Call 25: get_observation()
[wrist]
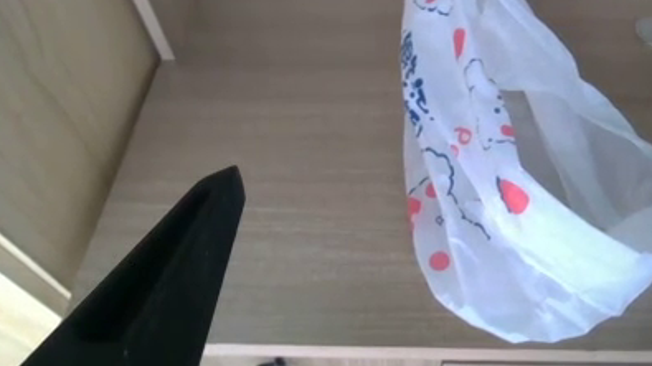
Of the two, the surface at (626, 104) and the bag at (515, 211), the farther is the surface at (626, 104).
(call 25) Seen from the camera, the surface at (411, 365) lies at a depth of 52 cm.
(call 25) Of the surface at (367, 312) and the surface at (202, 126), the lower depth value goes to the surface at (367, 312).
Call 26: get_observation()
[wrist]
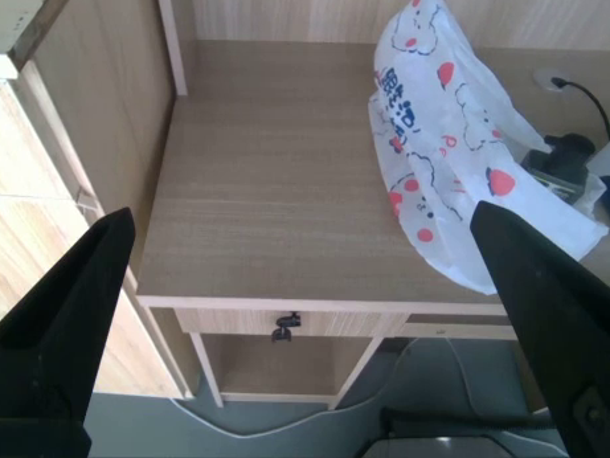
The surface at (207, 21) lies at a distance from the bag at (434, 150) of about 44 cm.
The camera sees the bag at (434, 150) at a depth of 49 cm.
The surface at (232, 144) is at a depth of 60 cm.
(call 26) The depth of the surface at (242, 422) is 105 cm.
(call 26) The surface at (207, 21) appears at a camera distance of 70 cm.
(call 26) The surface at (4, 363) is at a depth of 7 cm.
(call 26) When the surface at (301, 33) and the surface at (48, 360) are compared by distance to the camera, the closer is the surface at (48, 360).
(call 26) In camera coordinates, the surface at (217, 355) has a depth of 90 cm.
